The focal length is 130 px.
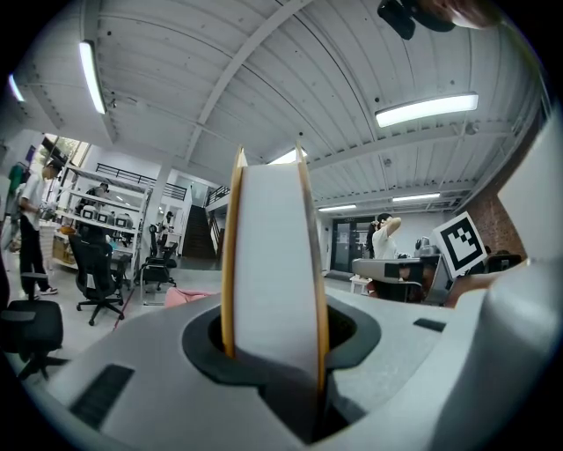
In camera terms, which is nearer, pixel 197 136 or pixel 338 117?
pixel 338 117

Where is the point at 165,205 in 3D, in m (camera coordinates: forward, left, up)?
(3.931, 4.143, 0.623)

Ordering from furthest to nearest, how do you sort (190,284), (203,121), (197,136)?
(190,284) → (197,136) → (203,121)

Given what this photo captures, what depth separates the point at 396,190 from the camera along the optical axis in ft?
9.407

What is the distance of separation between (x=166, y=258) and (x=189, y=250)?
9.357 feet

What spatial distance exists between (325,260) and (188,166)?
560.0 cm

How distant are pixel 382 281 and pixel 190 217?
19.181 ft

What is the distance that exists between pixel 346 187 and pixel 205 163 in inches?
143.89

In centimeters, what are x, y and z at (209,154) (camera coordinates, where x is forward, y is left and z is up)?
(244.7, 148.6, 145.0)

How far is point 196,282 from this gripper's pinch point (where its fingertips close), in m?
3.528

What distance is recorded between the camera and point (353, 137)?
1.722 metres

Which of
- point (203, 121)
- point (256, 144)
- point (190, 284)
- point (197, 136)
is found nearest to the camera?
point (203, 121)

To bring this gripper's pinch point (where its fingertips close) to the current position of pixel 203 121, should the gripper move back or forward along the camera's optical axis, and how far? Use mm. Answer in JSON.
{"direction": "forward", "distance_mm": 1293}

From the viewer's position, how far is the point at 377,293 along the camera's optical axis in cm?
17.6

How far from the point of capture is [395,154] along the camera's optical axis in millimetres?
1789

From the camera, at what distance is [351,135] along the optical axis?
5.517 feet

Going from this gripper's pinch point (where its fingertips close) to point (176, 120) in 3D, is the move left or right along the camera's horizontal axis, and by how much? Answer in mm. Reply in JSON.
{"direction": "left", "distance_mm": 1650}

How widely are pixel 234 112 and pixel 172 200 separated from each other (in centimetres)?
431.9

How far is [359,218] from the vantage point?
4.961m

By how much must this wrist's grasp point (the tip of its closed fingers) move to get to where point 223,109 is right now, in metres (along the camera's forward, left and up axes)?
(1.304, 0.777, 1.611)

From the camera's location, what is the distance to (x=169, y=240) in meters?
3.755

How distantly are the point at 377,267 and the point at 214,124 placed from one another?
2484 millimetres

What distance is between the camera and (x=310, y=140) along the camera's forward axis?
1.935 m

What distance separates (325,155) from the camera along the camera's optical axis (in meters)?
2.251

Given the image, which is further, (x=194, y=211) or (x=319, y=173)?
(x=194, y=211)

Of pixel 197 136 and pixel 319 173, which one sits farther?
pixel 319 173

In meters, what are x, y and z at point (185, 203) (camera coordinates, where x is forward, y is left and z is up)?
(4.429, 3.624, 0.758)
